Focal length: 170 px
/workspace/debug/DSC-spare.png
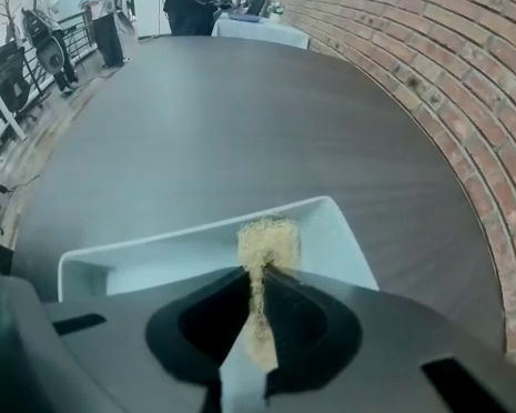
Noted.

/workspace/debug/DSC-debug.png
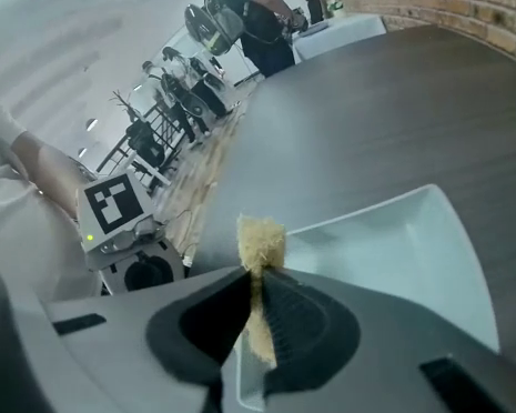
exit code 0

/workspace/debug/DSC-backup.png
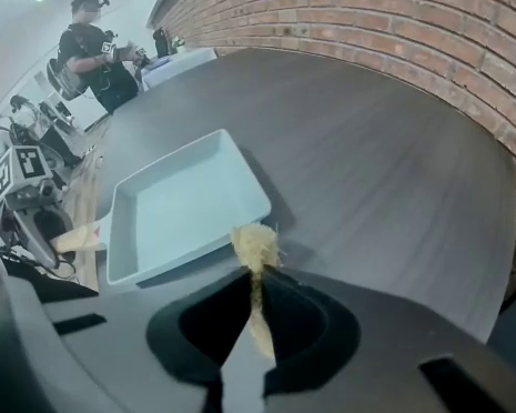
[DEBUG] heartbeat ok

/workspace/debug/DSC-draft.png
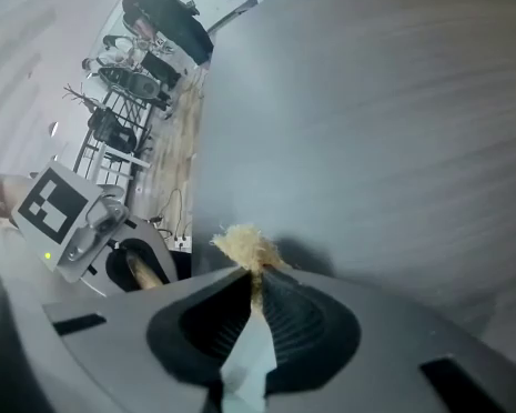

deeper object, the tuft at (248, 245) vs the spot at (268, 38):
The spot at (268, 38)
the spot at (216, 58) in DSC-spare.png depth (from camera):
29.1 centimetres
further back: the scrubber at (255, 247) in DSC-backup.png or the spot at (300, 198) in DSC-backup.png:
The spot at (300, 198) in DSC-backup.png
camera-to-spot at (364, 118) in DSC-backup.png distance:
24.7 centimetres
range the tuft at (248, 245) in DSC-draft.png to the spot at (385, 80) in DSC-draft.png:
21.5 centimetres
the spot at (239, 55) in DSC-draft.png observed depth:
27.0 centimetres
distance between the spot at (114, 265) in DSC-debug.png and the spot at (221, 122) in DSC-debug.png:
297.6 centimetres
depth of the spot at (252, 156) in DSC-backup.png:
24.4 centimetres
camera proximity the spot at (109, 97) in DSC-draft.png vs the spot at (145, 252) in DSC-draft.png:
The spot at (145, 252) in DSC-draft.png
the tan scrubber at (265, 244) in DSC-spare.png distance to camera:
11.9 centimetres
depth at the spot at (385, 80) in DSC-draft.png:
12.3 centimetres
